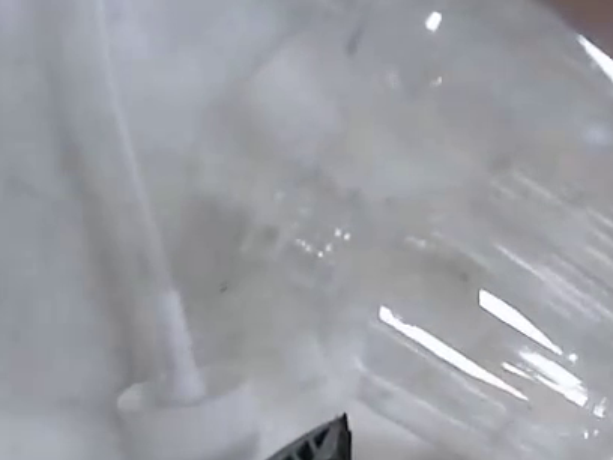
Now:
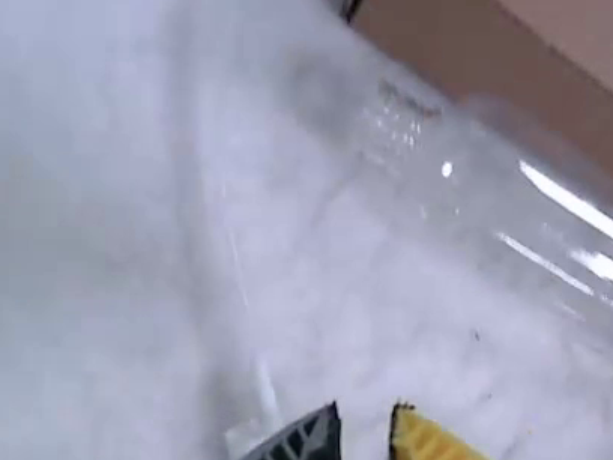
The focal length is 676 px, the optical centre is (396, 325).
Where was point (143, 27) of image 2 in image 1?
out of view
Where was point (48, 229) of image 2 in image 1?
out of view
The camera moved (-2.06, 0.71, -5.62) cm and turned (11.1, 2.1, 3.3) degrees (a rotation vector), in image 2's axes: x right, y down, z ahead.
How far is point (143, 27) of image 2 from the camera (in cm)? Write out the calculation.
In image 1: out of view, so can't triangulate
Estimated depth ~ 18.0 cm
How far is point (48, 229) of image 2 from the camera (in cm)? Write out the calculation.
In image 1: out of view, so can't triangulate
Estimated depth ~ 17.2 cm
